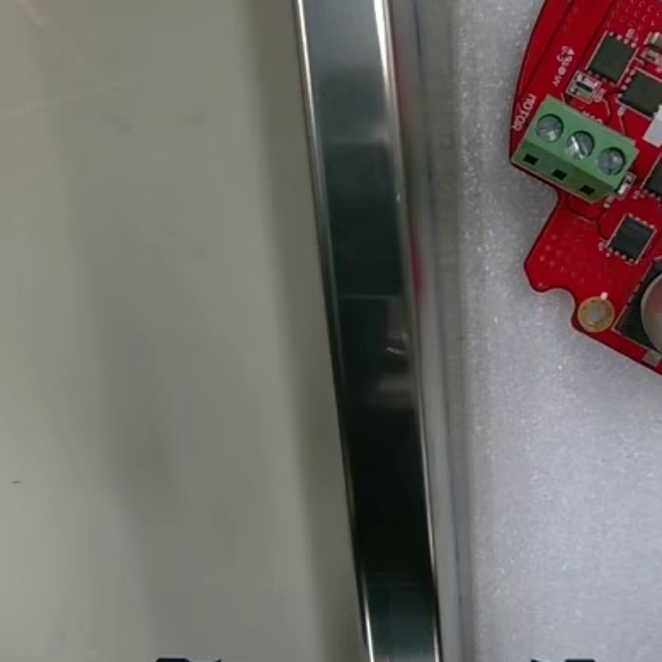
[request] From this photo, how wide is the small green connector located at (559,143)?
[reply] I'd say 1.1 centimetres.
